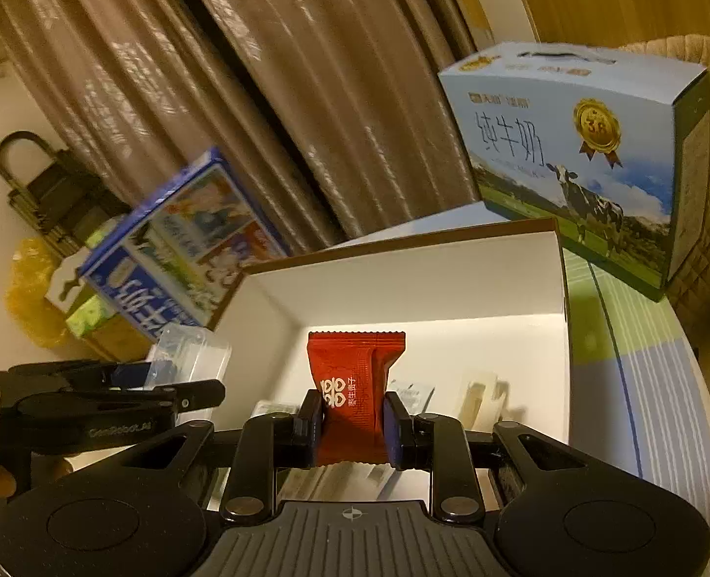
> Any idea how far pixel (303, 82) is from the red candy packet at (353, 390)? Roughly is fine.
53 in.
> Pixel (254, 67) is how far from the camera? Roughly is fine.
44 in.
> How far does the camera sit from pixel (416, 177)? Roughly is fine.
56 in.
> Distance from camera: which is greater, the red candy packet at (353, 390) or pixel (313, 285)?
Pixel (313, 285).
